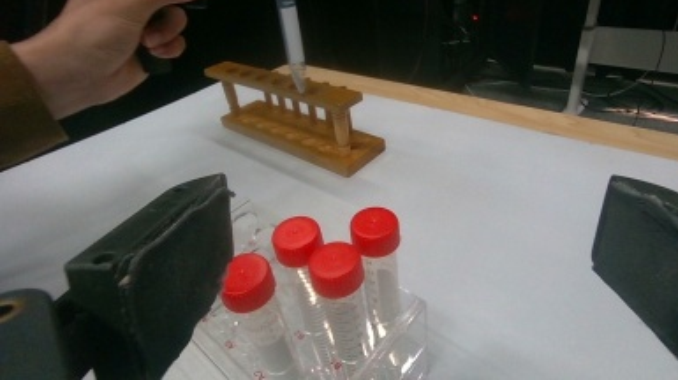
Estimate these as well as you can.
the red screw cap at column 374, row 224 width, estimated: 2.0 cm
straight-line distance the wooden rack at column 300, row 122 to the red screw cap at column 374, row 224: 35.9 cm
